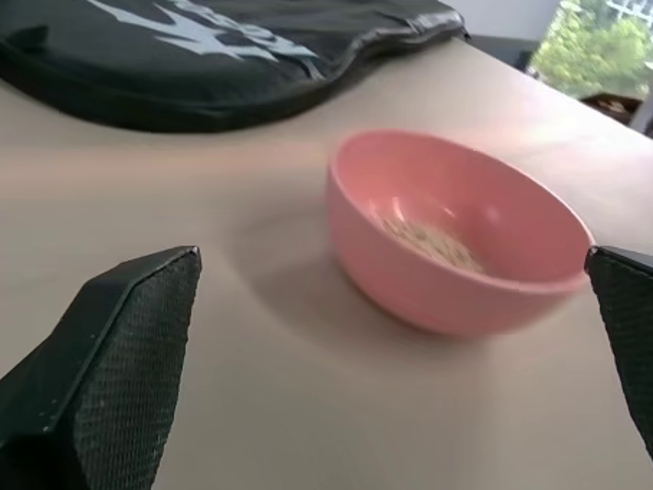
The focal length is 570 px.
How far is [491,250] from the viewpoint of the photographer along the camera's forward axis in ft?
0.989

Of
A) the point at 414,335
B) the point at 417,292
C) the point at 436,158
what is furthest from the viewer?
the point at 436,158

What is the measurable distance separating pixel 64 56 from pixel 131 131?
5.9cm

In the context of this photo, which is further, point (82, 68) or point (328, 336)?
point (82, 68)

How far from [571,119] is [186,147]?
0.494 meters

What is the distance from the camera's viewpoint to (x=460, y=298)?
0.683 ft

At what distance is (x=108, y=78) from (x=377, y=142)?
6.57 inches

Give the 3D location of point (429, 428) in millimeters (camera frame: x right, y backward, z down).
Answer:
(39, -218, 70)

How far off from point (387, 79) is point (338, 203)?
14.76 inches

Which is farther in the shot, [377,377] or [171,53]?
[171,53]

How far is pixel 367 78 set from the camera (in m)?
0.557

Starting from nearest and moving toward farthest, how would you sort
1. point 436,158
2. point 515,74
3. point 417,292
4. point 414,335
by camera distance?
point 417,292 < point 414,335 < point 436,158 < point 515,74

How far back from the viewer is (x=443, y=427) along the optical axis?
220 millimetres

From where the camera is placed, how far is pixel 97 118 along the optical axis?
0.332 metres

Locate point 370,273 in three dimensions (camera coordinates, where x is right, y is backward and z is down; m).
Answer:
(0.018, -0.227, 0.011)

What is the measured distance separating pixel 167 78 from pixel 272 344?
20.1 cm

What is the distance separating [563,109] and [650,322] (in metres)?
0.667

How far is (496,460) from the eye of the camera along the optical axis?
212mm

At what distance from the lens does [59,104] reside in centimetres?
33.0

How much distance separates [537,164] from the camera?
497 millimetres

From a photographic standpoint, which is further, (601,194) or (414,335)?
(601,194)

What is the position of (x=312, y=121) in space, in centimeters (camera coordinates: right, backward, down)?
(-1.0, -43.4, -9.5)

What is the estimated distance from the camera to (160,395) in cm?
8.4
